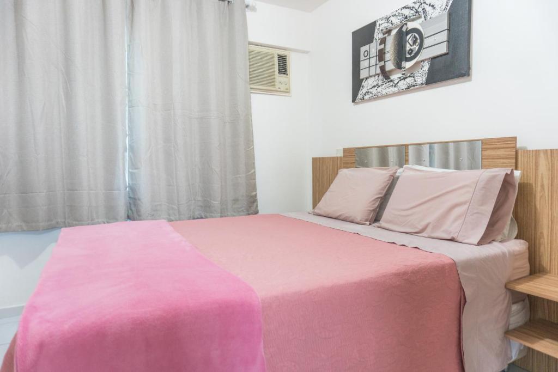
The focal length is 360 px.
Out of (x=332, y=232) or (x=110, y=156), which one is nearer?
(x=332, y=232)

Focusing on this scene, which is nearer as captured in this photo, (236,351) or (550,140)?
(236,351)

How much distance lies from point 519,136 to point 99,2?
2738 mm

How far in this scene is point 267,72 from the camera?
3.24 meters

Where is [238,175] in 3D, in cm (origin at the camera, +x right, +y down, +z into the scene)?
(-34, -9, 300)

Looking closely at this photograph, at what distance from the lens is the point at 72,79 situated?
7.94ft

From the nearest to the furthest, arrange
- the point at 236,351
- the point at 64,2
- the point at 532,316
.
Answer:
1. the point at 236,351
2. the point at 532,316
3. the point at 64,2

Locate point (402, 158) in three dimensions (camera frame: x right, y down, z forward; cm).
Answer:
(82, -18, 241)

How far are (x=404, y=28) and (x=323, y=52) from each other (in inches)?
39.7

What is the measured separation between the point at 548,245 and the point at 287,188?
6.94 feet

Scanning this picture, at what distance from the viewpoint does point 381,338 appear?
3.75 ft

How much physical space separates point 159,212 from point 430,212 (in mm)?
1872

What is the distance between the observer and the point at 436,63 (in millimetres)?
2184

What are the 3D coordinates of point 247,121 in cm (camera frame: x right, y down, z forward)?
(-26, -54, 304)

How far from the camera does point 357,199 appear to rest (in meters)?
2.24

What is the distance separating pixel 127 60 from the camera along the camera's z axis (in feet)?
8.68

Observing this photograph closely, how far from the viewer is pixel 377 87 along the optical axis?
8.66 feet

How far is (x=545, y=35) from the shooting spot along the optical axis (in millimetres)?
1707

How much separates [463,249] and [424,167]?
76cm

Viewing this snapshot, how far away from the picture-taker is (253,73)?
3.17m

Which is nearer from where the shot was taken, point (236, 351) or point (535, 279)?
point (236, 351)

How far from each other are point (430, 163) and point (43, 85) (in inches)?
98.8

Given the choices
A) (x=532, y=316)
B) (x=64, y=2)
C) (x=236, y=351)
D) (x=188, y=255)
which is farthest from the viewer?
(x=64, y=2)
